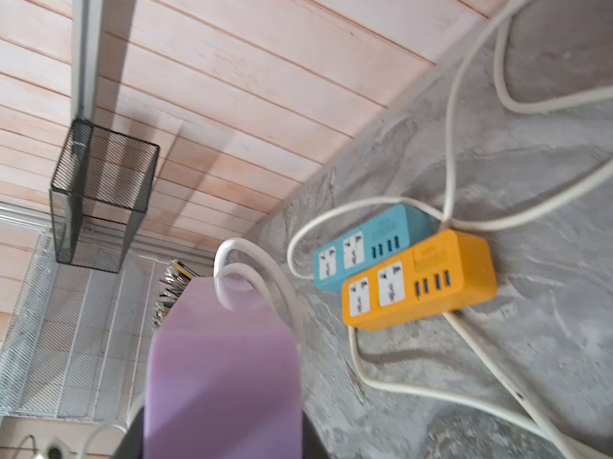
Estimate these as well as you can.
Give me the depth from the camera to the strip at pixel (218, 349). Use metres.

0.078 metres

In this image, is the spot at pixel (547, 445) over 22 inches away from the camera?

No

